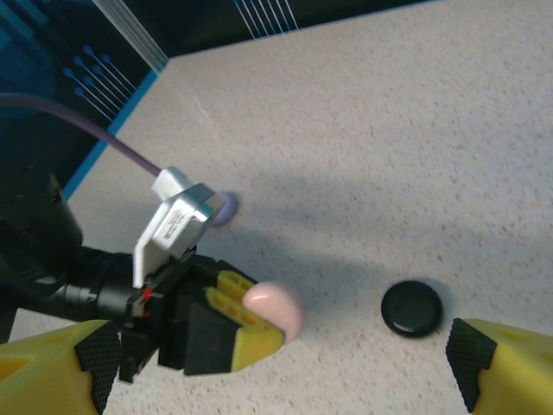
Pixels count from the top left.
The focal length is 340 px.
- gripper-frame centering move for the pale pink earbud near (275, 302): left: 4 millimetres; down: 87 millimetres
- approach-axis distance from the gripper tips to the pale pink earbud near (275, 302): 113 millimetres
